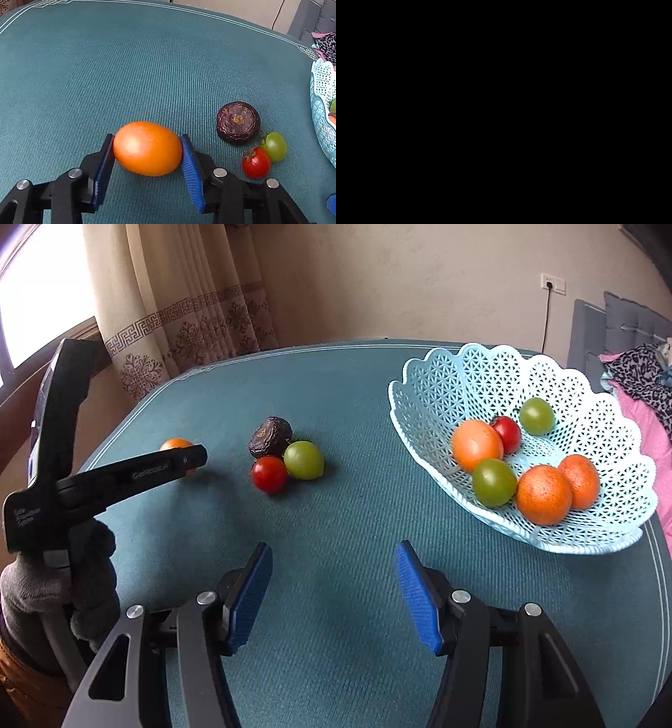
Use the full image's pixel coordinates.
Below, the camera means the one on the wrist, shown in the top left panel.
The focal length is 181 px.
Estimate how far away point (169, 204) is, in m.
0.112
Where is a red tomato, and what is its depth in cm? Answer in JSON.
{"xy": [256, 162], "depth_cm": 11.7}
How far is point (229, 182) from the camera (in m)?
0.068
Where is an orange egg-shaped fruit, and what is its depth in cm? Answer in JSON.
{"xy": [148, 149], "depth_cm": 9.7}
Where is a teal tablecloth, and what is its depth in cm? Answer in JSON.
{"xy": [89, 77], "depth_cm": 17.9}
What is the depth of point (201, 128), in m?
0.158
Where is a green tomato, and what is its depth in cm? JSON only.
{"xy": [275, 146], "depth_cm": 12.4}
